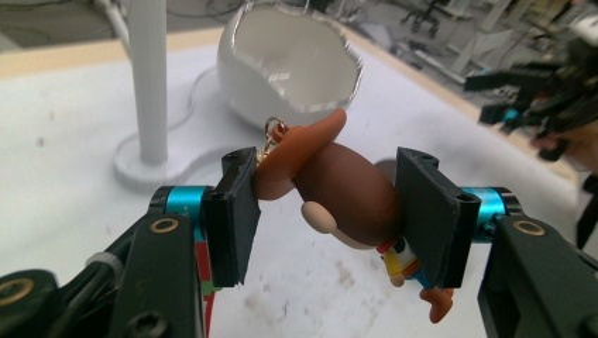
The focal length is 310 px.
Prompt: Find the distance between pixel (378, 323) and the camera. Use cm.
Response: Roughly 22 centimeters.

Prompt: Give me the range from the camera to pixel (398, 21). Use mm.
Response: It's 3108 millimeters away.

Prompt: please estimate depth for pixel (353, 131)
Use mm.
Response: I'd estimate 379 millimeters.

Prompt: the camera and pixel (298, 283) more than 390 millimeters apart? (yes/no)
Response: no

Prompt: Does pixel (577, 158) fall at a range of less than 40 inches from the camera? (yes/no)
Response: yes

